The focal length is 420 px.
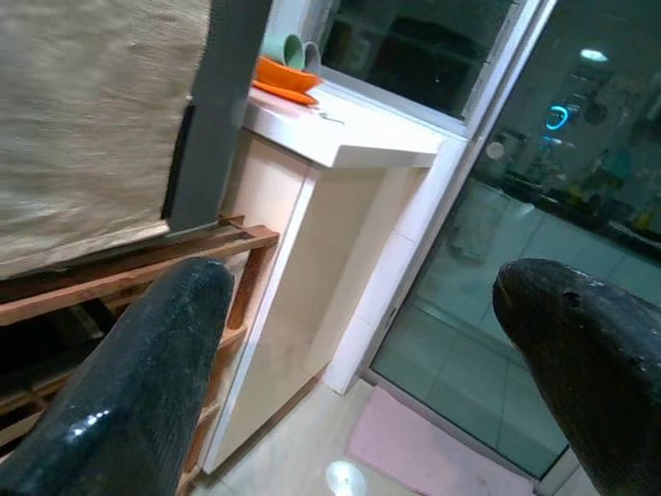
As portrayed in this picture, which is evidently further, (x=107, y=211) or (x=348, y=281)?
(x=348, y=281)

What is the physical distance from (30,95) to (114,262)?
0.607ft

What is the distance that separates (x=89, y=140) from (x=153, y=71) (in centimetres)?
7.6

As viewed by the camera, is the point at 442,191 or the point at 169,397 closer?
the point at 169,397

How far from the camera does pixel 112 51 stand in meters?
0.30

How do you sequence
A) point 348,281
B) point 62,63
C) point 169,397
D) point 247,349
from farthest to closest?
point 348,281 → point 247,349 → point 62,63 → point 169,397

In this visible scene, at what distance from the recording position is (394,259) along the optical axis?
1093mm

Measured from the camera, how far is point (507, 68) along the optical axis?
0.97 meters

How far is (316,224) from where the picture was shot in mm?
681

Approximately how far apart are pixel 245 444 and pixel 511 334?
3.376 ft

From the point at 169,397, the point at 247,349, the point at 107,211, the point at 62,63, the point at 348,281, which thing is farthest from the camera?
the point at 348,281

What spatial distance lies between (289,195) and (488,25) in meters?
0.71

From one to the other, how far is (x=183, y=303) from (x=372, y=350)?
1239 millimetres

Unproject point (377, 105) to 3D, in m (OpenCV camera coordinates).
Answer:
(0.121, -0.357, 1.071)

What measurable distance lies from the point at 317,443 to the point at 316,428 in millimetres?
46

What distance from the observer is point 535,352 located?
8.6 centimetres

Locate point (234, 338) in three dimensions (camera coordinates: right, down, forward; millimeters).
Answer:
(-160, 157, 697)

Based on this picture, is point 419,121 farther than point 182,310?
Yes

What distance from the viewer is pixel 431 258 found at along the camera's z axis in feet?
3.96

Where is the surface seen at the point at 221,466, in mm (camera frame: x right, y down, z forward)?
(-243, 494, 921)

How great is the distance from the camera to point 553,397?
0.270ft

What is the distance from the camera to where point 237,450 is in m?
0.96

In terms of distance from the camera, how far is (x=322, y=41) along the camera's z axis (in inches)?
43.83
